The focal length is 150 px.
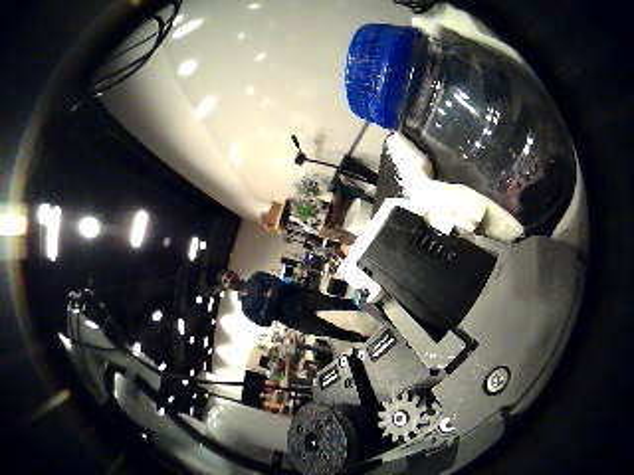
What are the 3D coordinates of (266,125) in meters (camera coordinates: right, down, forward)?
(-0.319, -0.772, 0.929)

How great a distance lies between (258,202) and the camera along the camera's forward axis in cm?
294.7

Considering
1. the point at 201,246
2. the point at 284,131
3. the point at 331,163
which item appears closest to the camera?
the point at 284,131

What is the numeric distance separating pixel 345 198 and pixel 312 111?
87.9 cm

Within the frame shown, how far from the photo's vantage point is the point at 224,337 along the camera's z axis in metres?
4.717

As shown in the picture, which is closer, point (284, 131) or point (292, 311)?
point (284, 131)

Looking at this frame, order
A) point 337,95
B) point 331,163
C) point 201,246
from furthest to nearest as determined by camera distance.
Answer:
point 201,246 > point 331,163 > point 337,95

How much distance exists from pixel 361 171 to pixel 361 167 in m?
0.044

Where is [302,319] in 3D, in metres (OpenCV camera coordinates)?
(-0.089, 0.837, 1.375)

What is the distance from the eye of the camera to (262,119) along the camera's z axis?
2.870 feet

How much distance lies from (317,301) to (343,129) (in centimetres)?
151.2

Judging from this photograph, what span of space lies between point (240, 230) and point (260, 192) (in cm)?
369.0

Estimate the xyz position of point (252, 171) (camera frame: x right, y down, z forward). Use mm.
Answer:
(-705, -752, 1702)

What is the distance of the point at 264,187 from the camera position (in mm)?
2096

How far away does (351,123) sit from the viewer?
29.54 inches

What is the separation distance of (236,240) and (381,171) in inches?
225.06

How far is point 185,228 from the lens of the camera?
3.144 m

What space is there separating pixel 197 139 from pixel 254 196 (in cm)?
148.2

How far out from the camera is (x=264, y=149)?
4.028 ft

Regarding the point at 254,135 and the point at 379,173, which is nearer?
the point at 379,173

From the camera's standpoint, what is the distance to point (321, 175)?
1404 millimetres

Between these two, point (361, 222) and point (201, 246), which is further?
point (201, 246)

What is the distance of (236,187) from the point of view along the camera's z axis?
2.375 metres
